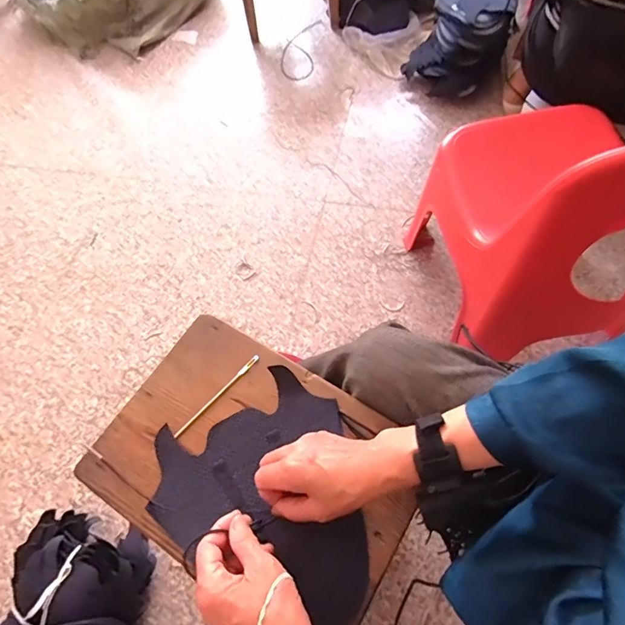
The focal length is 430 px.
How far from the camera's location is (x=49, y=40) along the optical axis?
1527 mm

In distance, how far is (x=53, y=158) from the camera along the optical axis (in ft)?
4.29

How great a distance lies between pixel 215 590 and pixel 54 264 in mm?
1034

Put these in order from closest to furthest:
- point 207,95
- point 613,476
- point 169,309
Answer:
point 613,476, point 169,309, point 207,95

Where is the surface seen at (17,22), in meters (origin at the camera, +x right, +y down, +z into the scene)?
(-1.042, -1.031, 1.587)

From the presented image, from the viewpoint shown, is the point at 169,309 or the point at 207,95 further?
the point at 207,95

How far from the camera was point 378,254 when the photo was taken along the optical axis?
3.439ft

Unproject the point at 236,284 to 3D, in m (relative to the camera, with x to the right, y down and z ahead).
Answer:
(-0.181, -0.068, 1.055)

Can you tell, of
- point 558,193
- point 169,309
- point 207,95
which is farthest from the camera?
point 207,95

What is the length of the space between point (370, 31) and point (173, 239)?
0.94m

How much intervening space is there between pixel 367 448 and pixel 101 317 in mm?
867

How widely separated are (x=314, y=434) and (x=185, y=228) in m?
0.87

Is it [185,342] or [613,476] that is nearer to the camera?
[613,476]

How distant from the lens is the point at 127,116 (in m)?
1.36

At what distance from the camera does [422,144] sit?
118.3cm

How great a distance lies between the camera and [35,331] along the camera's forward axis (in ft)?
3.45

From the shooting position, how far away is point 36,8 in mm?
1534

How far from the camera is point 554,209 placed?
49.5 cm

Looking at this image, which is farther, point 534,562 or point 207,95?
point 207,95

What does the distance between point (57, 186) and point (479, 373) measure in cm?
127.0

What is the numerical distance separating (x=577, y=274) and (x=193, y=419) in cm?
89.2

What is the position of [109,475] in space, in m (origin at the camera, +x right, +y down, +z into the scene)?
(-0.219, 0.176, 0.481)

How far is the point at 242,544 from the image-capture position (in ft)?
1.24
